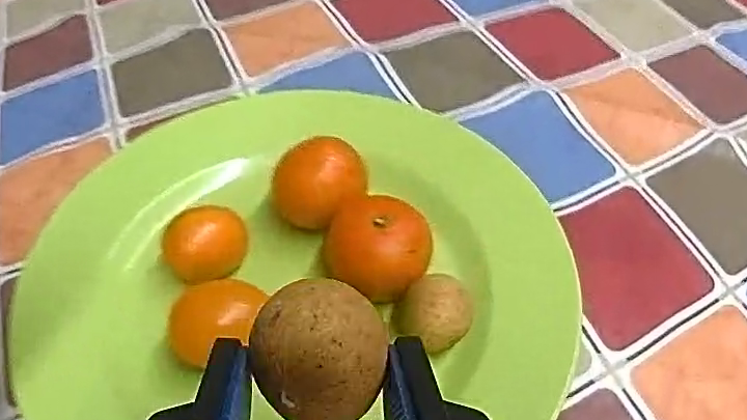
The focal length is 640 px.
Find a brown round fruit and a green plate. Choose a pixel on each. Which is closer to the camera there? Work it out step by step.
Brown round fruit: at (315, 337), depth: about 11.4 cm
Green plate: at (90, 365), depth: about 22.4 cm
Comparison: 11.4 < 22.4
Closer: brown round fruit
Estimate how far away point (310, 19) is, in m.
0.404
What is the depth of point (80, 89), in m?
0.371
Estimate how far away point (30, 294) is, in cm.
24.0
